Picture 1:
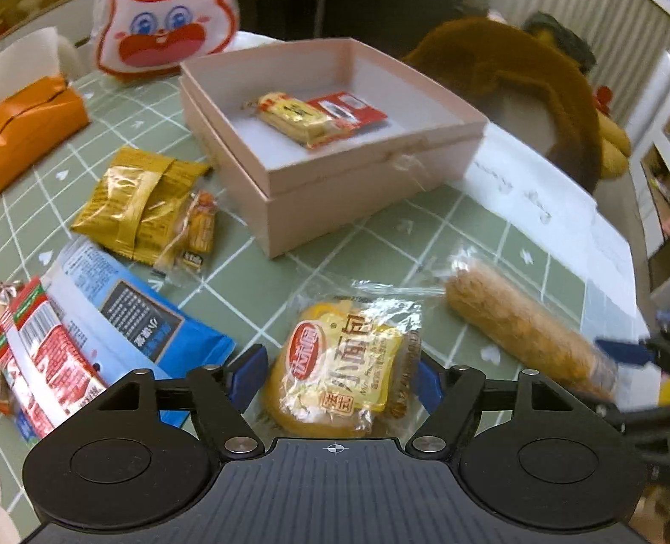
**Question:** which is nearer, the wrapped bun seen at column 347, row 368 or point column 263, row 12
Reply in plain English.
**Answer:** The wrapped bun seen at column 347, row 368 is nearer.

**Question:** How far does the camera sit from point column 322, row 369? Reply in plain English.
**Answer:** I'd estimate 12.6 centimetres.

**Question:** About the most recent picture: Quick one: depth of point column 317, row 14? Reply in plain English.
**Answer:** Somewhere near 168.3 centimetres.

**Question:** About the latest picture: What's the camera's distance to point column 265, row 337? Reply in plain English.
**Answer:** About 16.8 centimetres.

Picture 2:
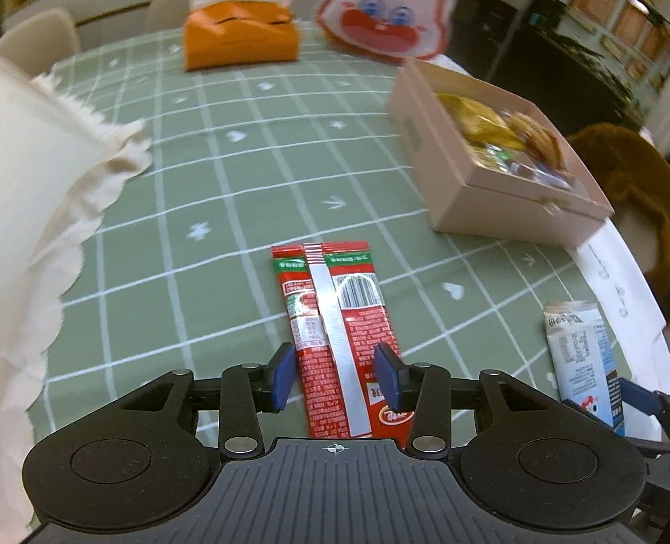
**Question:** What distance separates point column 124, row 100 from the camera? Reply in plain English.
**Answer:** Close to 26.9 centimetres.

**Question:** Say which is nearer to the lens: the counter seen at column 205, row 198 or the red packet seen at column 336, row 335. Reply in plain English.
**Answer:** The closer one is the red packet.

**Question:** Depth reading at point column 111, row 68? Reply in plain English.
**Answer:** The depth is 31.1 centimetres.

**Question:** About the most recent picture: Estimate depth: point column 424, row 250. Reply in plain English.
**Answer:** It's roughly 22.6 centimetres from the lens.

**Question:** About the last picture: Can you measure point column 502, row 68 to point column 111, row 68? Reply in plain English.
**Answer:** Roughly 232.2 centimetres.

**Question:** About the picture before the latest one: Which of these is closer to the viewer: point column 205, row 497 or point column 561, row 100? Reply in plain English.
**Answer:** The nearer one is point column 205, row 497.

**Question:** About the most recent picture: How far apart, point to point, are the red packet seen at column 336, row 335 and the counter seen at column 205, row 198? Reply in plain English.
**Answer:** approx 13.7 centimetres

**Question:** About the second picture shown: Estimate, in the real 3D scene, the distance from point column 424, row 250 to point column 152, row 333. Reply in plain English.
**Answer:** I get 18.9 centimetres.

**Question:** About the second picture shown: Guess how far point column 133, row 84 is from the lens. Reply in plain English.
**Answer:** The depth is 29.0 centimetres.

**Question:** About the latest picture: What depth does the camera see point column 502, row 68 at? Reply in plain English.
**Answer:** Close to 167.7 centimetres.

